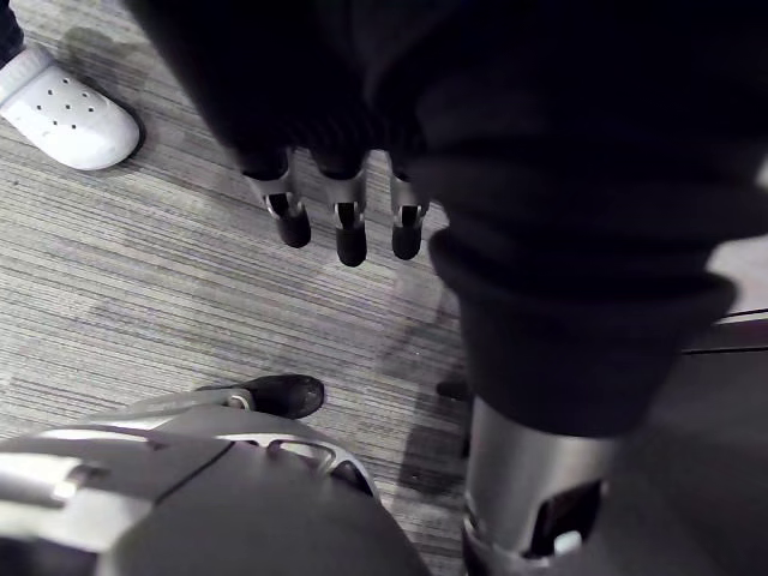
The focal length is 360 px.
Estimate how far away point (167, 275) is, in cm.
49.7
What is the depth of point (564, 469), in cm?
7.3
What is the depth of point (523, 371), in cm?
6.7
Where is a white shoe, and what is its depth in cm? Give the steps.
Location: (66, 108)
Edges: (39, 148), (86, 86)
Size in pixels = sqrt((86 - 39)^2 + (148 - 86)^2) = 78 px
Actual size ≈ 9.7 cm
Distance = focal length * actual size / size in pixels = 360 * 9.7 / 78 = 44.8 cm
